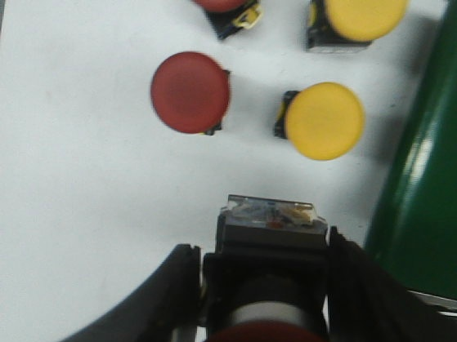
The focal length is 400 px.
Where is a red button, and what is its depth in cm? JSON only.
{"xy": [190, 86], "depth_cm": 19.1}
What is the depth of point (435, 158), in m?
0.21
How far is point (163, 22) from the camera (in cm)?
25.7
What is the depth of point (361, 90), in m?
0.27
